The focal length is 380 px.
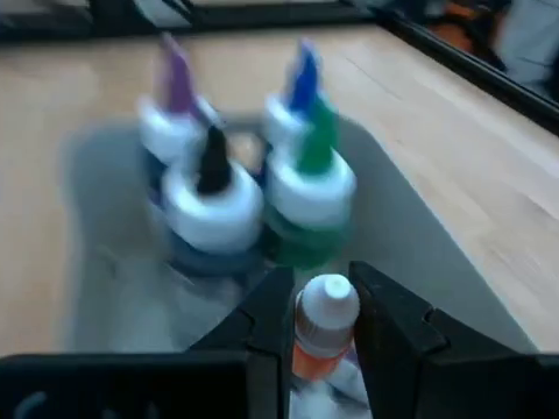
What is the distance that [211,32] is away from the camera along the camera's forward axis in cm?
46.3

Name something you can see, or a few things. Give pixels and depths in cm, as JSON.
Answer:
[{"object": "orange food coloring bottle", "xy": [324, 324], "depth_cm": 8.8}]

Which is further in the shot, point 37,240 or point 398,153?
point 398,153

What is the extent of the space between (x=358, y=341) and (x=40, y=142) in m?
0.294

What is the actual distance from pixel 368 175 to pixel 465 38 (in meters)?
2.735

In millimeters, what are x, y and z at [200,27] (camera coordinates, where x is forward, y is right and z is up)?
(452, -93, 217)

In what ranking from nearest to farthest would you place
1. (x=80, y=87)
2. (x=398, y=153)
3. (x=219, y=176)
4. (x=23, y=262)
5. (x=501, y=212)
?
1. (x=219, y=176)
2. (x=23, y=262)
3. (x=501, y=212)
4. (x=398, y=153)
5. (x=80, y=87)

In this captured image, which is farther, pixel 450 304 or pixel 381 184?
pixel 381 184

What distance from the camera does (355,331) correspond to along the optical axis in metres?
0.092

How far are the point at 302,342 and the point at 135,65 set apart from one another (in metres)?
0.384

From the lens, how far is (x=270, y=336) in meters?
0.064

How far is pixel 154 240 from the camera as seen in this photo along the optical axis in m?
0.204

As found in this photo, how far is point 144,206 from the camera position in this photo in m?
0.186

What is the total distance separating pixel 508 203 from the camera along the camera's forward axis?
0.288m

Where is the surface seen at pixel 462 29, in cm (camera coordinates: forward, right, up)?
(238.4, 117.0, 114.6)

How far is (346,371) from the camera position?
15.9 centimetres

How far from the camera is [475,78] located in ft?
1.443

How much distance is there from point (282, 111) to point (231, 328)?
0.100 metres
